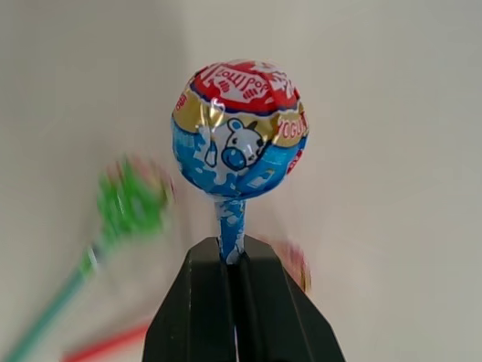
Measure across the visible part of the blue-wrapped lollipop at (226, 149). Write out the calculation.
Actual size: about 2.7 cm
Edges: (171, 115), (279, 182)
Size in pixels = sqrt((279 - 171)^2 + (182 - 115)^2) = 127 px
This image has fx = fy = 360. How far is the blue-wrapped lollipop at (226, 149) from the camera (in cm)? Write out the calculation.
Distance = focal length * actual size / size in pixels = 360 * 2.7 / 127 = 7.7 cm
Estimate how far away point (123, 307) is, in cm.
13.6
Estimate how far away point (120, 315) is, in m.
0.14
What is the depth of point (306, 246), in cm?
13.9
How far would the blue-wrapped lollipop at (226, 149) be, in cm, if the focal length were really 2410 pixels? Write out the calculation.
Distance = focal length * actual size / size in pixels = 2410 * 2.7 / 127 = 51.2 cm
